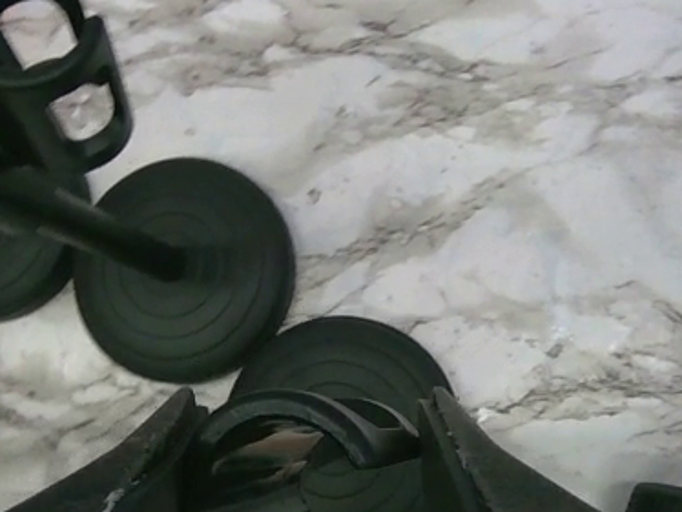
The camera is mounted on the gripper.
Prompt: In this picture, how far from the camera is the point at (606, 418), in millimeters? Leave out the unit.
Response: 316

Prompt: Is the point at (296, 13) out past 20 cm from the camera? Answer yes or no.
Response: Yes

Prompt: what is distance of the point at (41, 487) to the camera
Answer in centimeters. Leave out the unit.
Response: 35.2

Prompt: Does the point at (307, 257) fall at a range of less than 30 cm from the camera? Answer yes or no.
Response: No

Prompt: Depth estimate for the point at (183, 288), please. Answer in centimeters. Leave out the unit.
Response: 34.0

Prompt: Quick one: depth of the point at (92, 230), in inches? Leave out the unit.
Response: 10.5

